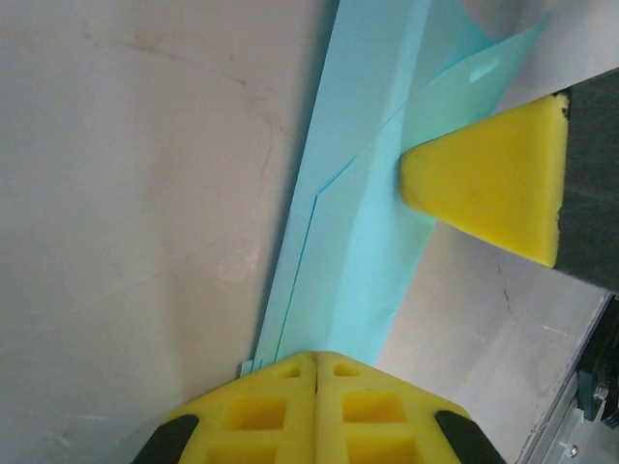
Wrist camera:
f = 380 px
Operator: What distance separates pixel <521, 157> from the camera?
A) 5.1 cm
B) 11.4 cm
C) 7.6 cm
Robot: C
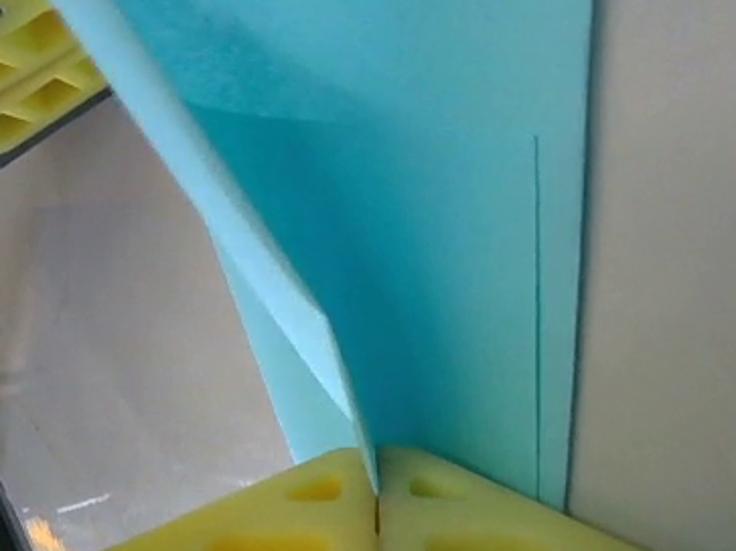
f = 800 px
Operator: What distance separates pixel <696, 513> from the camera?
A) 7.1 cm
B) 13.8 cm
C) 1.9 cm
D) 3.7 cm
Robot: A
